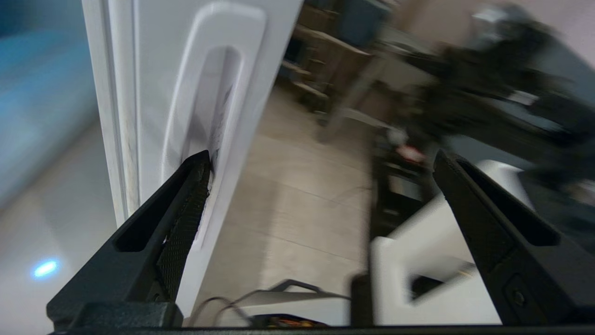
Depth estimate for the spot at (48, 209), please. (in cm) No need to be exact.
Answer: ~33 cm.
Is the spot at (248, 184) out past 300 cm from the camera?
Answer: Nope.
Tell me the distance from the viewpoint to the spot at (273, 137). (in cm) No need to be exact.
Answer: ~177 cm.
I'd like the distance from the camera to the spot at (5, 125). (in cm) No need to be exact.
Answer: ~33 cm.
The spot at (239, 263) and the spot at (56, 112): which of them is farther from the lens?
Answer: The spot at (239, 263).
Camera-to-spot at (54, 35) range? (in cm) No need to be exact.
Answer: ~38 cm.
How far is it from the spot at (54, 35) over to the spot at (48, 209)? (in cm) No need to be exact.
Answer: ~22 cm.
